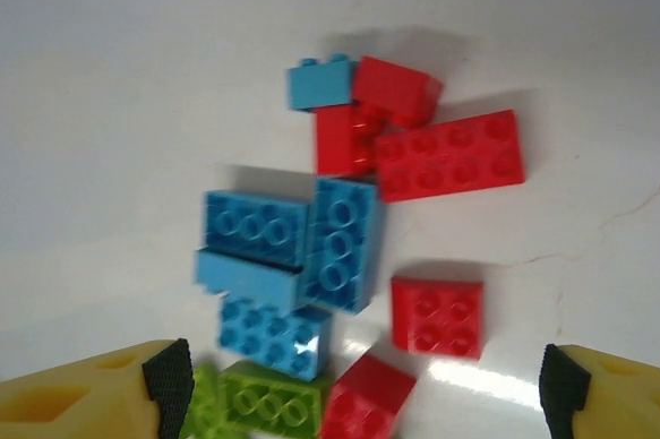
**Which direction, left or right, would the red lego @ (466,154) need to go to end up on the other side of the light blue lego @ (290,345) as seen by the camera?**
left

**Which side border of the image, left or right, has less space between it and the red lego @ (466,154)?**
right

